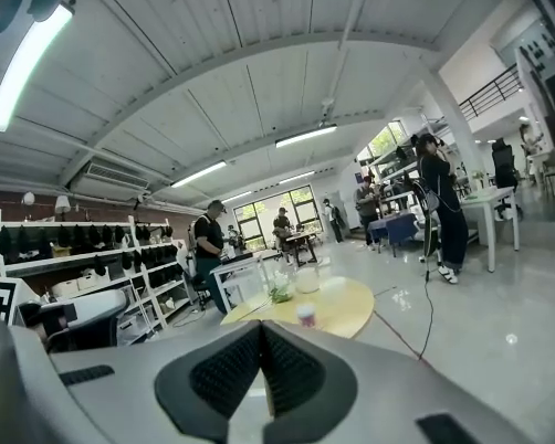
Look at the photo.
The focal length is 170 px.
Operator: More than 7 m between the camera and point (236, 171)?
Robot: No
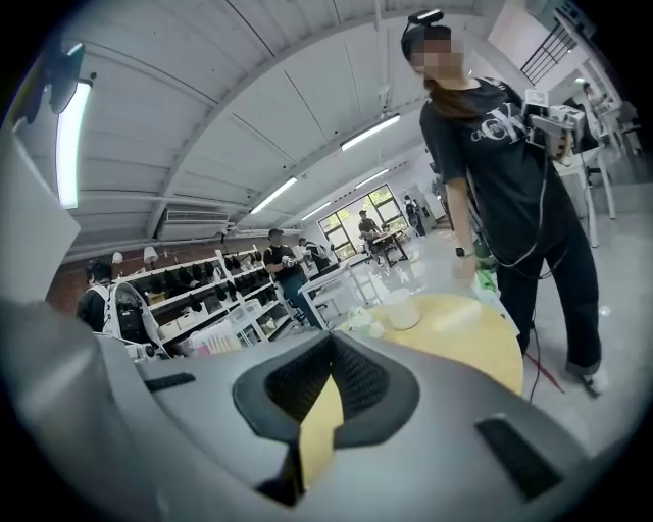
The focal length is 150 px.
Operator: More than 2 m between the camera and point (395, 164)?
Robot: Yes
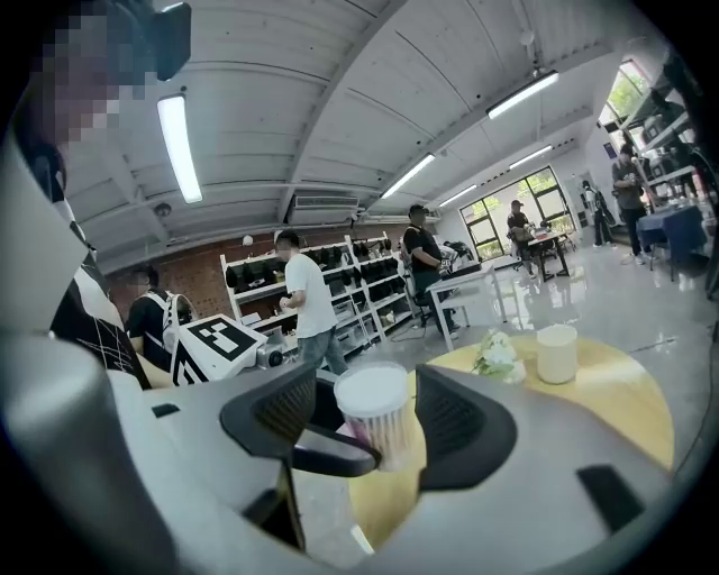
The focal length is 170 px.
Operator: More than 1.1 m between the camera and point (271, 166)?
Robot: Yes
